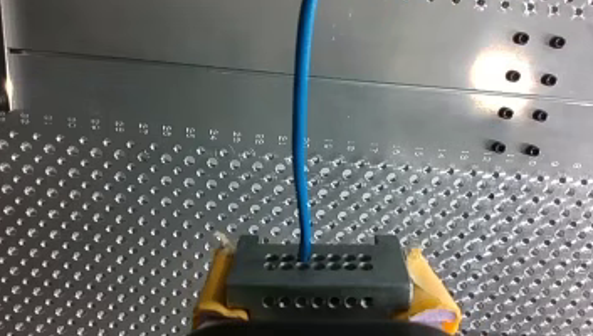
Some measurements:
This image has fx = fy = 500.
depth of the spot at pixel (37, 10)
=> 41.9 centimetres
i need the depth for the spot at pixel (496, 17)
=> 41.3 centimetres
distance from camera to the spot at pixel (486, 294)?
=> 47.7 centimetres
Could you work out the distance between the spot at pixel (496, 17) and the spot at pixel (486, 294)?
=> 25.2 centimetres
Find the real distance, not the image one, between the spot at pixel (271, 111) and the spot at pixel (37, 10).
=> 20.1 centimetres
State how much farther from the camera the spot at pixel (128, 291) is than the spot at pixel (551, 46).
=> 6.6 centimetres
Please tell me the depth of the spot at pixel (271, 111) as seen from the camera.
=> 43.6 centimetres
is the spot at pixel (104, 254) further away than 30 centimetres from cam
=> Yes
